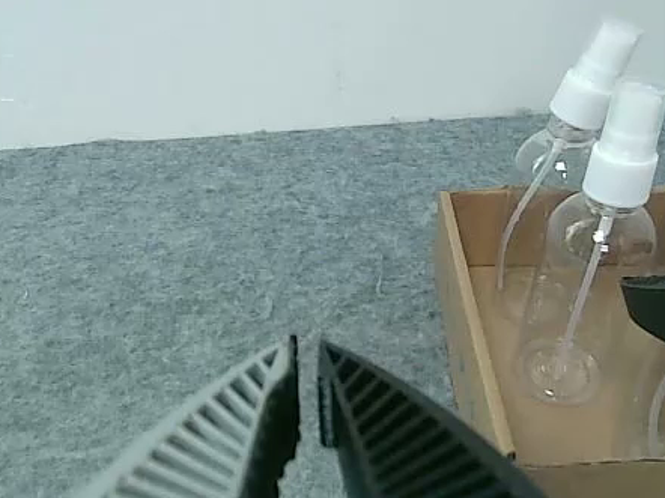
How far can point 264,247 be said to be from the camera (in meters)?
0.385

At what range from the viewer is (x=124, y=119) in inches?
19.25

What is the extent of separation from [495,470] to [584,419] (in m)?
0.224

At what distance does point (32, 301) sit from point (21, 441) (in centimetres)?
9.2

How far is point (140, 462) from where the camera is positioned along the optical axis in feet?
0.307

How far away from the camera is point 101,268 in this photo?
0.383 meters

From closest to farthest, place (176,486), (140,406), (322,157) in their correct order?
1. (176,486)
2. (140,406)
3. (322,157)

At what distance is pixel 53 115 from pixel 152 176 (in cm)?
10.5

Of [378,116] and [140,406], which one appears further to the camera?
[378,116]

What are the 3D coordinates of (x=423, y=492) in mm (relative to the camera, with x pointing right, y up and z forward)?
(12, -32, 89)

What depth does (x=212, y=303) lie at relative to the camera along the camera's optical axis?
1.171 ft

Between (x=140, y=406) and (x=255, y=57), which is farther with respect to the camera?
(x=255, y=57)

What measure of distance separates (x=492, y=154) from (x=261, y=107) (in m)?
0.167

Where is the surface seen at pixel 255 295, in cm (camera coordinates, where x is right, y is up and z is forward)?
(-4.0, -2.4, 35.8)

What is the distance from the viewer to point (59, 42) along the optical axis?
1.494 feet

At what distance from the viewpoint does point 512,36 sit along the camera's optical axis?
18.34 inches

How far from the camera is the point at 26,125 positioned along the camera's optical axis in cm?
49.2

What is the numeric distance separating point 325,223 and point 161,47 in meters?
0.173

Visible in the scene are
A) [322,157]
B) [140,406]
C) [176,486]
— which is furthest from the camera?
[322,157]

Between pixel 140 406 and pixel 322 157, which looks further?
pixel 322 157

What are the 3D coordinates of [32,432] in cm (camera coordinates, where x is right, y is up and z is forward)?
(-12.8, -7.9, 30.1)

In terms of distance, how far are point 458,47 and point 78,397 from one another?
0.328 m

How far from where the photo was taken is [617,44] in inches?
10.06
